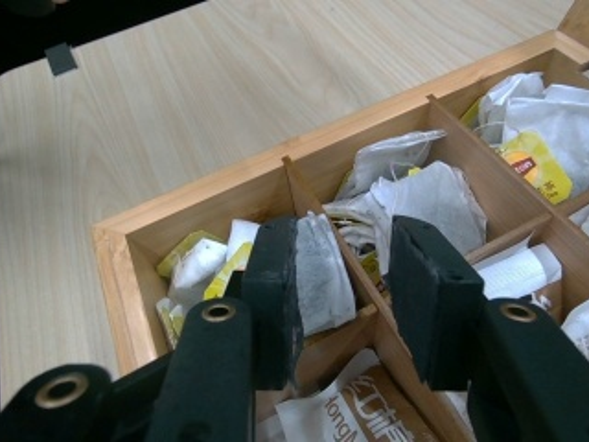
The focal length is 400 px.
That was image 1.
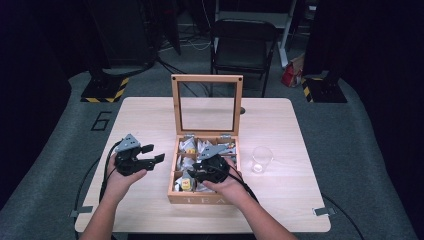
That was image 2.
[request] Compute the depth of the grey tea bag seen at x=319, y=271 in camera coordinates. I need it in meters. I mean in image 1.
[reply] Approximately 0.123 m
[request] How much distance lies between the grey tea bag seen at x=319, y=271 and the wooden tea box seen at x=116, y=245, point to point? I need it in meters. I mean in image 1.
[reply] Approximately 0.077 m
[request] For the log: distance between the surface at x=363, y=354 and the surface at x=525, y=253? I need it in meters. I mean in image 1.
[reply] Approximately 0.069 m
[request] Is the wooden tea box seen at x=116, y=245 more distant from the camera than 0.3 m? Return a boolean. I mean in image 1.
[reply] False
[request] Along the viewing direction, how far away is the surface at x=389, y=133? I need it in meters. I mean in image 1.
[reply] Approximately 0.171 m
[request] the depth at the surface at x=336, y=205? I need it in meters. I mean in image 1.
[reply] Approximately 0.169 m
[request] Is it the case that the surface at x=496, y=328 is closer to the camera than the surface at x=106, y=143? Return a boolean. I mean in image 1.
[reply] True
